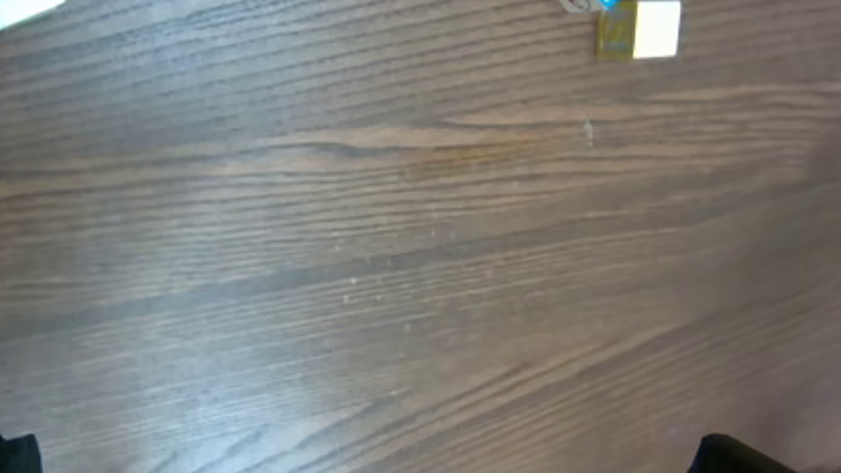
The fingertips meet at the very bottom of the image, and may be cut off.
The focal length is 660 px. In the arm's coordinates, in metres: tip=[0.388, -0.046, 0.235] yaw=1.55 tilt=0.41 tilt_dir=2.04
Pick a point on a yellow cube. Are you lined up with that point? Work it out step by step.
Yellow cube: pixel (642, 21)
Where the gripper would land: (146, 178)
Gap right in the image ≈ 0.261 m
Gap up in the image ≈ 0.078 m
Image right, in the arm's axes = (cos(yaw), sin(yaw)) = (cos(1.55), sin(1.55)) = (0.021, 1.000)
Image up, in the arm's axes = (-sin(yaw), cos(yaw)) = (-1.000, 0.021)
Move = gap right × image right + gap up × image up = 0.261 × (0.021, 1.000) + 0.078 × (-1.000, 0.021) = (-0.073, 0.263) m
New position = tip + move = (0.388, -0.046) + (-0.073, 0.263) = (0.315, 0.217) m
Distance to move = √((-0.073)² + 0.263²) = 0.273 m
Lined up (within 0.02 m)? 0.273 ≥ 0.02, so no
